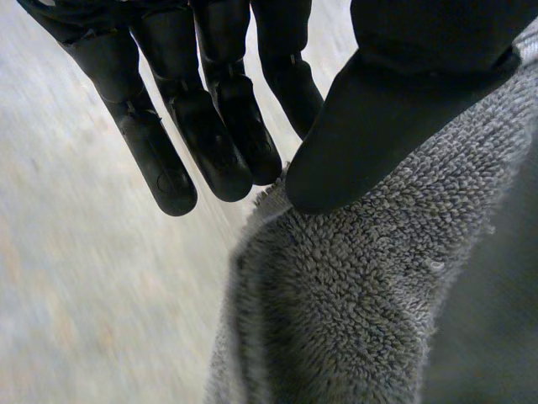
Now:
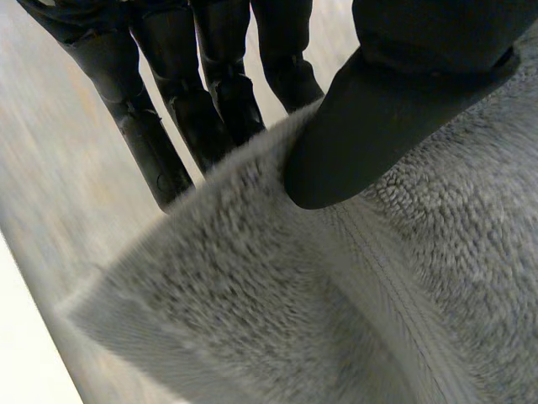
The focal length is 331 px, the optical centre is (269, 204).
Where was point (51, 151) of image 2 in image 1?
out of view
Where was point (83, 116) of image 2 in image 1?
[2, 276]
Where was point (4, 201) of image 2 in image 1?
out of view
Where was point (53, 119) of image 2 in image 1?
out of view
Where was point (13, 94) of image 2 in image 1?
out of view
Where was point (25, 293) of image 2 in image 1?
out of view
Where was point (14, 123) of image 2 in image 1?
out of view
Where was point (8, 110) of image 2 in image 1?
out of view
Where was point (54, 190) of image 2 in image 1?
out of view
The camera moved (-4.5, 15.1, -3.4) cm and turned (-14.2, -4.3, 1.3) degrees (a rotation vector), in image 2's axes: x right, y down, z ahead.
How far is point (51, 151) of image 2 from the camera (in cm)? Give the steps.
Same point in image 1: out of view, so can't triangulate
Depth by eye: about 59.5 cm
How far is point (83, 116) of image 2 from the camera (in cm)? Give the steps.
Same point in image 1: (2, 276)
Lens distortion: small
Corrected for the turn = (2, 276) rotated by (14.2, 4.3, -1.3) degrees = (47, 197)
Parallax in y = 197 - 116 = 81 px
Pixels from centre = 197 - 204 = -7 px
Depth = (focal length * move down - pixels from centre * move ahead) / parallax = (331 * 15.1 - (-7) * (-3.4)) / 81 = (4998.1 - 23.8) / 81 = 4974.3 / 81 = 61.4 cm
